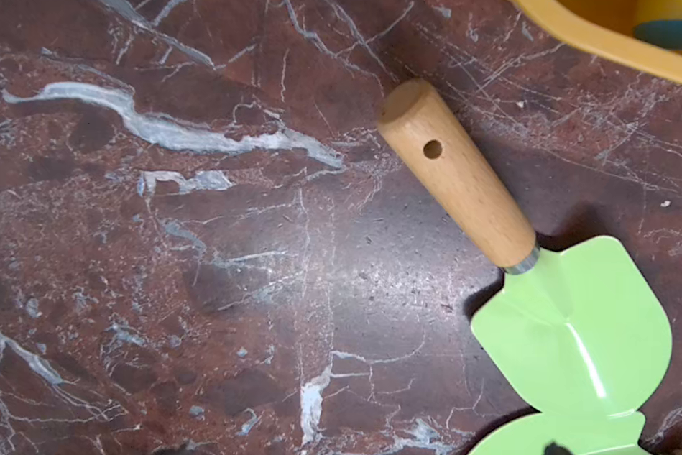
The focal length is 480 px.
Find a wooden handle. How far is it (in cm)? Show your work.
Pixel: (422, 131)
Endpoints: (432, 195), (483, 156)
Size in pixels = √((483 − 432)² + (195 − 156)²) = 64 px
Real size ≈ 2.1 cm
Depth = focal length × real size / size in pixels = 480 × 2.1 / 64 = 15.8 cm
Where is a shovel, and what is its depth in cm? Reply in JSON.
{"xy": [571, 329], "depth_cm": 21.5}
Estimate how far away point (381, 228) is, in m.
0.20
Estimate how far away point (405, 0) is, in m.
0.18
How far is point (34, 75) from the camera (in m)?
0.18
